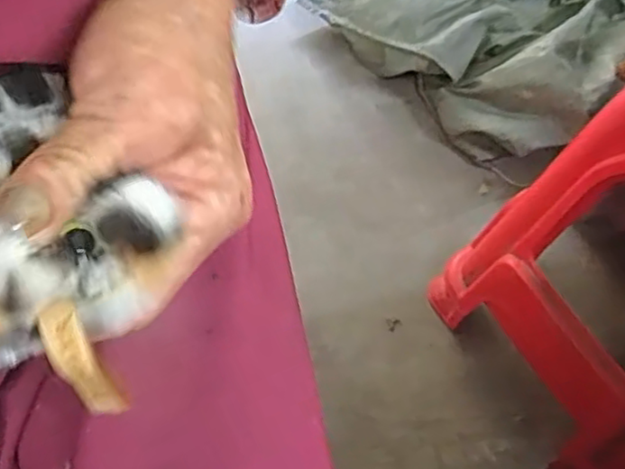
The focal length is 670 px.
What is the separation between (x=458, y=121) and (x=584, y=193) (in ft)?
1.557

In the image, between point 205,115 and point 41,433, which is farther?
point 41,433

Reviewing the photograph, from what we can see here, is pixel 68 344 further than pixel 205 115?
No

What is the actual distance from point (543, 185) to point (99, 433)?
710 mm

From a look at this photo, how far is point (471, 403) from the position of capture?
3.172 ft

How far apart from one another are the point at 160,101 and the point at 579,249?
1106mm

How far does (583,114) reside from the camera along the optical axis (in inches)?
45.76

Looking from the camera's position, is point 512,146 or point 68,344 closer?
point 68,344

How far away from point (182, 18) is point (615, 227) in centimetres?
113.3

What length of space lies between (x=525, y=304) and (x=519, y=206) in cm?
12.4

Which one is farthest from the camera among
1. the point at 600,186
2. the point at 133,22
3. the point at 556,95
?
the point at 556,95

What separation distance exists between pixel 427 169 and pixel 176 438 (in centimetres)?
101.9

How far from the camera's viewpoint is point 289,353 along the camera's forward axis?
0.966 feet

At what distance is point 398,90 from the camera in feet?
4.176

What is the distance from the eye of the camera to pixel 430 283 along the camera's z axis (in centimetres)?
105.7

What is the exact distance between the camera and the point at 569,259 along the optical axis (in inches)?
46.65

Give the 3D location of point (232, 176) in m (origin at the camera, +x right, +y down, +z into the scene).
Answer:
(-0.025, -0.017, 0.201)

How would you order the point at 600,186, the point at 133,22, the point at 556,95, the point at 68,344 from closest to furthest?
1. the point at 68,344
2. the point at 133,22
3. the point at 600,186
4. the point at 556,95

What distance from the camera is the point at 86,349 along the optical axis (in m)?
0.167

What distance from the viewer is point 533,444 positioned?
94.1 centimetres

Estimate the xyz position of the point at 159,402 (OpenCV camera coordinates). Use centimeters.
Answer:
(-5.8, 6.3, 24.4)

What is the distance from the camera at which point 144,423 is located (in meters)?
0.239

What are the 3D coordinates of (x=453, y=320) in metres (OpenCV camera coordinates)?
(0.203, 0.129, 1.013)
